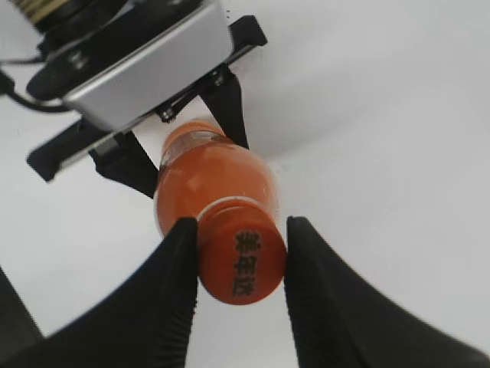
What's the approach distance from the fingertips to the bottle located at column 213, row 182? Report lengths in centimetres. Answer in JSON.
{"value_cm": 2.9}
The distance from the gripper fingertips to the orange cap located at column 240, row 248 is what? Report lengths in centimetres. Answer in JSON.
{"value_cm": 1.3}
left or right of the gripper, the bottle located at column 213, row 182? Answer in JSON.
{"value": "left"}
